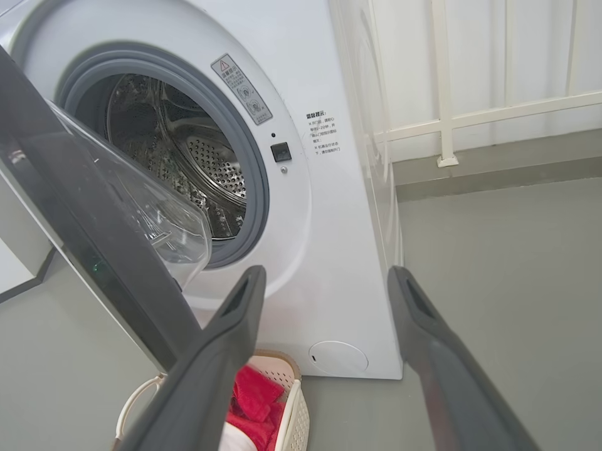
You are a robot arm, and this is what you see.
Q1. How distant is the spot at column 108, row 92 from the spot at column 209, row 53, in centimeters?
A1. 20.9 centimeters

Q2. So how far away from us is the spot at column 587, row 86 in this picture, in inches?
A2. 33.4 inches

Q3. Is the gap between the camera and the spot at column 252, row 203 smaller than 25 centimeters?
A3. No

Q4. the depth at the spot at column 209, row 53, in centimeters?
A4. 32.6 centimeters

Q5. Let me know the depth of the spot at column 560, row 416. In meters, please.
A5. 0.396 meters

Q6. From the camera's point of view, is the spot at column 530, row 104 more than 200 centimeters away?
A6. No

